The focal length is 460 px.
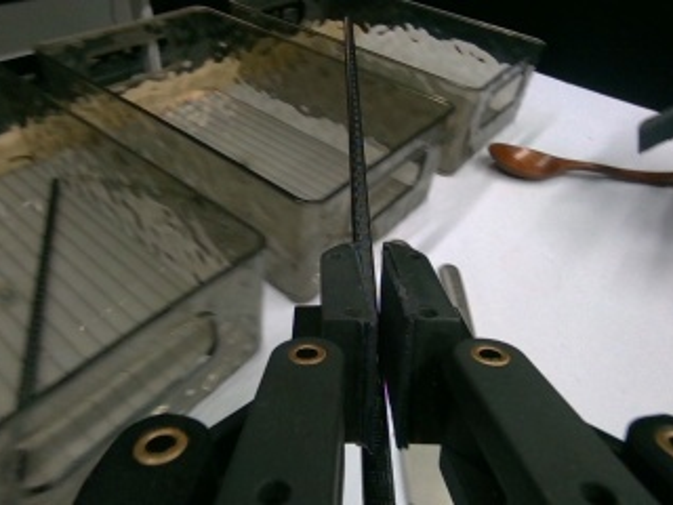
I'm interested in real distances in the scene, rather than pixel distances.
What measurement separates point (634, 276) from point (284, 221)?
24.8 centimetres

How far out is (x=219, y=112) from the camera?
421 millimetres

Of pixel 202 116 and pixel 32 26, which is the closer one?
pixel 202 116

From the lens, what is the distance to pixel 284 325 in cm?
25.8

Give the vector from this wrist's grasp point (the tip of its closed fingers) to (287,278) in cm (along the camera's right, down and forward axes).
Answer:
(-3.6, 0.8, 14.8)

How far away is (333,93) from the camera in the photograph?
370 mm

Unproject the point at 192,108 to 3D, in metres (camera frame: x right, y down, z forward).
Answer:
(-0.134, -0.134, 0.423)

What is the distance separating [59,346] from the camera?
23.4 cm

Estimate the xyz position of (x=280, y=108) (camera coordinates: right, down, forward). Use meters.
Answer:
(-0.051, -0.132, 0.416)

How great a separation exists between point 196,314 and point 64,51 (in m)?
0.272

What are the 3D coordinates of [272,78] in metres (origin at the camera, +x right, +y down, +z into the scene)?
(-0.058, -0.157, 0.410)

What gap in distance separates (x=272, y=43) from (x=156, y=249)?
21.7 cm

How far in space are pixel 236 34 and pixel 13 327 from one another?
30.5 cm

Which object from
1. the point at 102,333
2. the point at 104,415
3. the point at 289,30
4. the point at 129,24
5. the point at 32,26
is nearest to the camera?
the point at 104,415

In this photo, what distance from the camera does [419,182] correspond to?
0.318 metres

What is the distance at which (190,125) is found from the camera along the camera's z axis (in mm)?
402

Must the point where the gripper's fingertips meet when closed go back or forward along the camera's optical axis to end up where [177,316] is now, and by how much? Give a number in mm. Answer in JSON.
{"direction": "forward", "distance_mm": 56}

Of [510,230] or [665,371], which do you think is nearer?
[665,371]

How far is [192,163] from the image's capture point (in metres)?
0.259

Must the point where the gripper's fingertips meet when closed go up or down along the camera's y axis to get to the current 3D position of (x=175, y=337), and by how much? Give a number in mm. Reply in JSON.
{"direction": "down", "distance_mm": 25}

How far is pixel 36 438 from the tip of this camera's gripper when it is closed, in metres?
0.117

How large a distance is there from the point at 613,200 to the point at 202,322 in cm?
35.0

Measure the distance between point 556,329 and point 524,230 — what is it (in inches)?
3.56

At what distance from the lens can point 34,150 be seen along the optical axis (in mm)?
328

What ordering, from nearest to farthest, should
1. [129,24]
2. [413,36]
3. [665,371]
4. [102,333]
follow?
[102,333] < [665,371] < [129,24] < [413,36]

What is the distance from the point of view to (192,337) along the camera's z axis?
0.605 ft

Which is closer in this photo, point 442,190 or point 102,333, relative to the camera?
point 102,333
